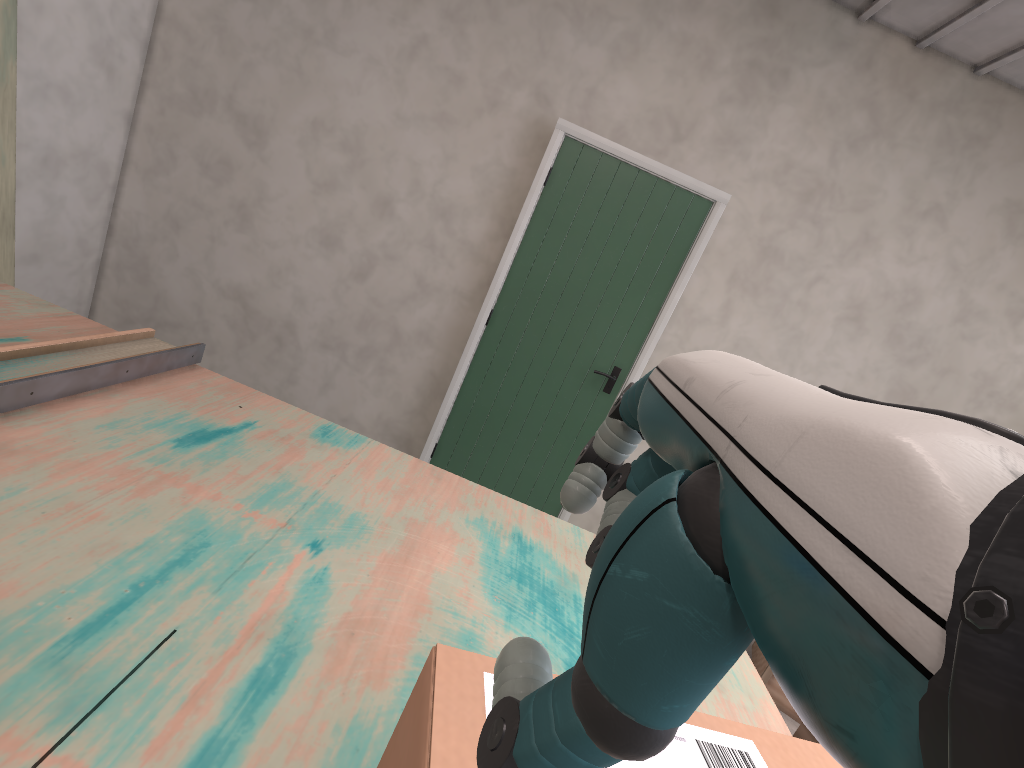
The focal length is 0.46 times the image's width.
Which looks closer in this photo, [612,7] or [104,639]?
[104,639]

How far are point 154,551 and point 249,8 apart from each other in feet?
9.236

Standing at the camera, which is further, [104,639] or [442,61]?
[442,61]

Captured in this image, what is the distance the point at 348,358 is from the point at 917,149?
305.5cm

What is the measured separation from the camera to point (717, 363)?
0.371 feet

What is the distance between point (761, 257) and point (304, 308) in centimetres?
243.6

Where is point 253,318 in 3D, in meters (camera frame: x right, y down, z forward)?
(-1.439, -0.365, 2.750)

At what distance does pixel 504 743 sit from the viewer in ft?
0.371

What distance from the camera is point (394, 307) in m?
2.690

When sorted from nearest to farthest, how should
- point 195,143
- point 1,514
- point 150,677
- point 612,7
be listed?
point 150,677 → point 1,514 → point 612,7 → point 195,143

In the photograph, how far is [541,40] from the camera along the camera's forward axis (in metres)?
2.372

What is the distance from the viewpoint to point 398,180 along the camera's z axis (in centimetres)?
254.8

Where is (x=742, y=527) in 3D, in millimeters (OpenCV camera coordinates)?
(32, 20, 69)

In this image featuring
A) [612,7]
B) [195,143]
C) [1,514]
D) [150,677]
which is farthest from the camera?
[195,143]

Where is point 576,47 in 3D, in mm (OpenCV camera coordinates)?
(309, -1614, 2369)

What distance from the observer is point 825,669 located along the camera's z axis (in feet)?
0.183

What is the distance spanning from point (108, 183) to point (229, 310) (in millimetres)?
853

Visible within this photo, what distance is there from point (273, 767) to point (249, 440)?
2.216 ft

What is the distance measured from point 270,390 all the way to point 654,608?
3091mm

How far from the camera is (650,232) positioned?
95.61 inches

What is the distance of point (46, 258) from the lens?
95.79 inches

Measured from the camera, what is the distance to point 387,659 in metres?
0.673
